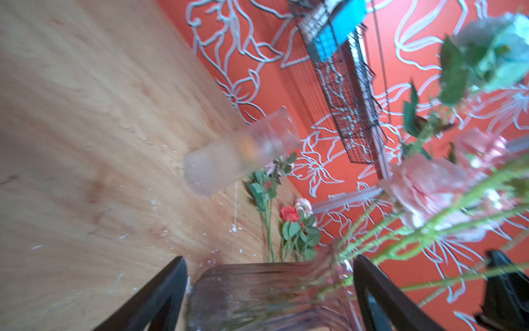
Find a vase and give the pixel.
(266, 295)

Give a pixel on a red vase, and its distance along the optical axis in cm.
no red vase visible

